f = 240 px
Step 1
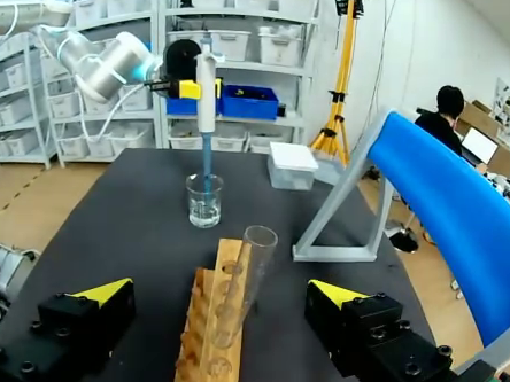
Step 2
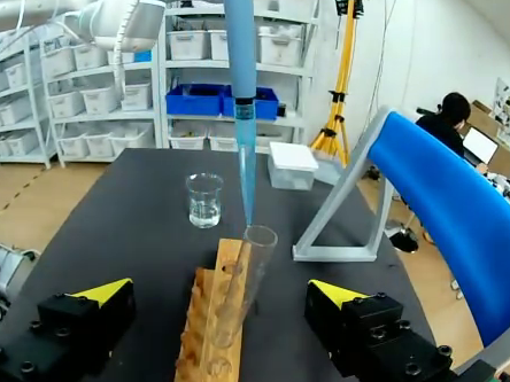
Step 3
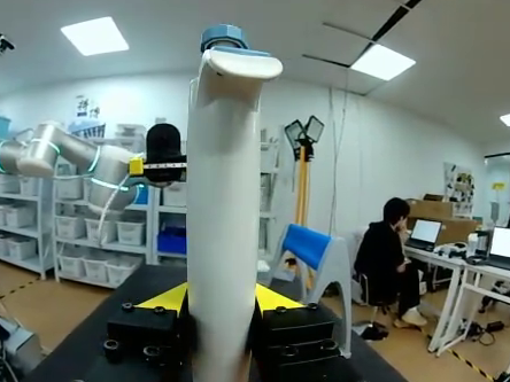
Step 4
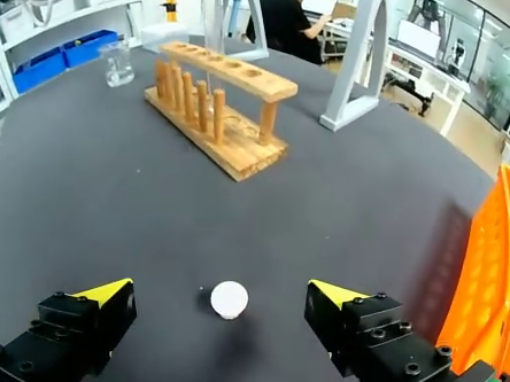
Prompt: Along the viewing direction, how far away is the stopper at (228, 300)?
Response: 0.13 m

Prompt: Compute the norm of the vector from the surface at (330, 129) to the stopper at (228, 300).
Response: 0.26 m

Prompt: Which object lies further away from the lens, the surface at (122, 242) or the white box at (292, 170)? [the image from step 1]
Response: the white box at (292, 170)

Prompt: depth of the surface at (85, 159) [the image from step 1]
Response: 1.88 m

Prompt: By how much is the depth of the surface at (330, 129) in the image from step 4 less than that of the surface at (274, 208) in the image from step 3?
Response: 2.36 m

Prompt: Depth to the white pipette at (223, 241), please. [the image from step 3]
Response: 0.08 m

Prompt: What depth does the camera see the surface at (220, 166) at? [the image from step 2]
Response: 0.64 m

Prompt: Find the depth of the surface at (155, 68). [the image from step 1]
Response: 0.45 m

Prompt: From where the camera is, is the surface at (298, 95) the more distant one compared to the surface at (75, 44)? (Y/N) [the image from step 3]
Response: Y

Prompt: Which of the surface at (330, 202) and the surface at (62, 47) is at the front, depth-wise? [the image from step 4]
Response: the surface at (330, 202)

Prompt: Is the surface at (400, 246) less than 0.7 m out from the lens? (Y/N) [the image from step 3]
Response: N

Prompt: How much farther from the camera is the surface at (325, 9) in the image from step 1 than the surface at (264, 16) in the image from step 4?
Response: 0.30 m

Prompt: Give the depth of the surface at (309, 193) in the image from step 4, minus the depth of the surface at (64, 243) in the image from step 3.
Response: -1.91 m

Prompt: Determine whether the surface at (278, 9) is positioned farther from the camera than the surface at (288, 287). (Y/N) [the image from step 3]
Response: Y

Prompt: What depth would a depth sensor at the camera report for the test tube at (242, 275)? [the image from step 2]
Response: 0.15 m

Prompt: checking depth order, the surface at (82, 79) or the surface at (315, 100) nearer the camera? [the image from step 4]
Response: the surface at (315, 100)

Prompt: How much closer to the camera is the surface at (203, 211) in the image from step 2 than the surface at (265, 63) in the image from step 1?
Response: 1.20 m

